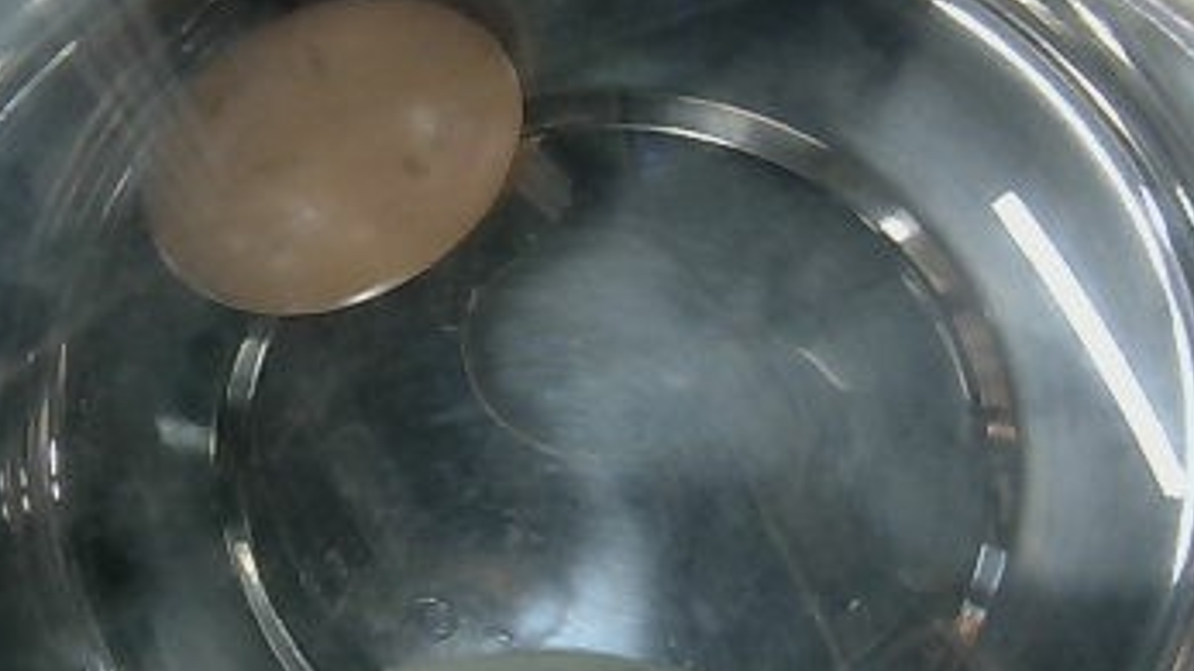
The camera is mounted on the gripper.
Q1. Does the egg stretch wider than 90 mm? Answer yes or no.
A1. No.

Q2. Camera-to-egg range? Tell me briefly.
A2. 227 mm, roughly.

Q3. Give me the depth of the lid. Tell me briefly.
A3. About 260 mm.

